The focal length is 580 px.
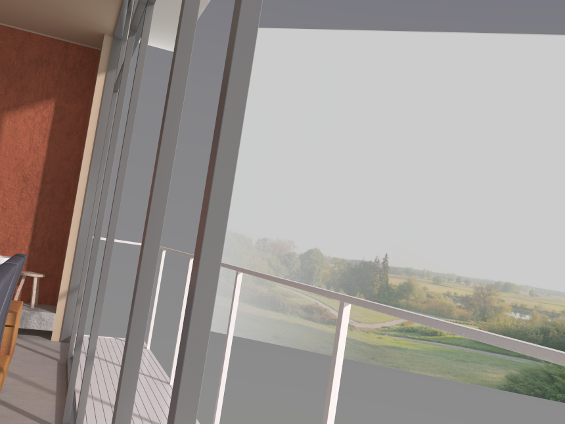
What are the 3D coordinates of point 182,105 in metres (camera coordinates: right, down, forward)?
(-0.24, -0.25, 1.38)

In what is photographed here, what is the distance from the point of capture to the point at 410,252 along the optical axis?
2143 cm

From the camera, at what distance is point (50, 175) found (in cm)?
640

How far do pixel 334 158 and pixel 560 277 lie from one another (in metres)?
9.19

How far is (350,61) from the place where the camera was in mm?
23047

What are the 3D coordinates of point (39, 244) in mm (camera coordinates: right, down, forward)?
(-2620, 355, 6346)

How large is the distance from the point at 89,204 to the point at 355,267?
55.4ft

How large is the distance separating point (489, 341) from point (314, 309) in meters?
21.3

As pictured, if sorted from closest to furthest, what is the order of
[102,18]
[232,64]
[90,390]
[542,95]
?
[232,64], [90,390], [102,18], [542,95]

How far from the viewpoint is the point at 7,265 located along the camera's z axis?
8.80 feet

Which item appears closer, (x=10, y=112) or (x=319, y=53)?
(x=10, y=112)

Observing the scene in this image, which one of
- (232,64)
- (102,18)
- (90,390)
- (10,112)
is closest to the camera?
(232,64)

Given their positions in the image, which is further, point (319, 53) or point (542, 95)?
point (319, 53)

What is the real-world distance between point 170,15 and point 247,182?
18576mm

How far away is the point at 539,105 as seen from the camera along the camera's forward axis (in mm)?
20585

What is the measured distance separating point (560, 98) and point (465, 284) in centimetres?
735

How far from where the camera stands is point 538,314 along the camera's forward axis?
65.0ft

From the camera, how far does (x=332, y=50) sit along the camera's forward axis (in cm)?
2333

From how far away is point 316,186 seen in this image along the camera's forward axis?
22892mm

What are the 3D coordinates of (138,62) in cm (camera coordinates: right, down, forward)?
(-74, -77, 302)

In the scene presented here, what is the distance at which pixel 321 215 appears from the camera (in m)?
22.7

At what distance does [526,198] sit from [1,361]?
19.8m

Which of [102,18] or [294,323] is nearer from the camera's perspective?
[102,18]
